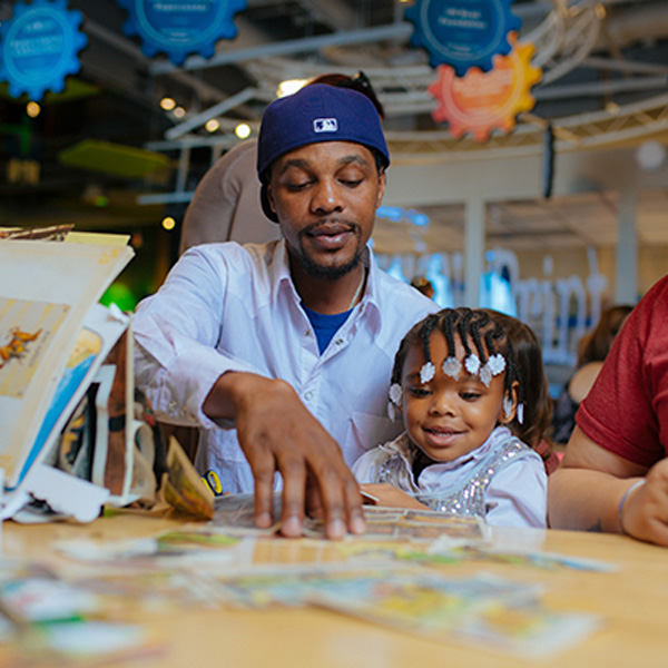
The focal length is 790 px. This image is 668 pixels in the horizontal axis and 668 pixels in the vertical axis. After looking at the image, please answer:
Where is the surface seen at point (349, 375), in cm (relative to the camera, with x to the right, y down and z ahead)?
(3, 9, 172)

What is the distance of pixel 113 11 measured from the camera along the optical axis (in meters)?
6.56

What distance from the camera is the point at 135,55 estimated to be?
718cm

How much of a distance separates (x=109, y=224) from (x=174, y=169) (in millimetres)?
2325

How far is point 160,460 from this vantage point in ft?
3.17

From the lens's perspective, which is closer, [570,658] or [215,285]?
[570,658]

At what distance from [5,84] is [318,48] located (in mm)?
2990

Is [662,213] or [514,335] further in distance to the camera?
[662,213]

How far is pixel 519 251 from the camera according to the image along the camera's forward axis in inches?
329

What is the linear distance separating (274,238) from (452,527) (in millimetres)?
1382

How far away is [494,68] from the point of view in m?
5.55

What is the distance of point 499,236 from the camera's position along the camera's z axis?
8367 millimetres

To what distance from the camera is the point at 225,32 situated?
12.9 ft

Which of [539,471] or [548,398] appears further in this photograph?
[548,398]

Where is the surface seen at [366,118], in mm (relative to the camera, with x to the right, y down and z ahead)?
(69, -451, 1653)

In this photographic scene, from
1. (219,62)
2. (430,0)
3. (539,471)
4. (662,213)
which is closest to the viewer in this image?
(539,471)

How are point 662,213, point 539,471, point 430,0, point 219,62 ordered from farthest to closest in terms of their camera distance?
point 662,213 → point 219,62 → point 430,0 → point 539,471

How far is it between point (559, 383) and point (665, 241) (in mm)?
2146

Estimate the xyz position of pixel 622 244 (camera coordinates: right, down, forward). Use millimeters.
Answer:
(2712, -841, 7410)

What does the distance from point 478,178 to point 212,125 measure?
294cm

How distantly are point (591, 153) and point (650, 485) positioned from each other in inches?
285

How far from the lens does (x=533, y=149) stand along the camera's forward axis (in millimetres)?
7891

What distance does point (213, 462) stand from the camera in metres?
1.70
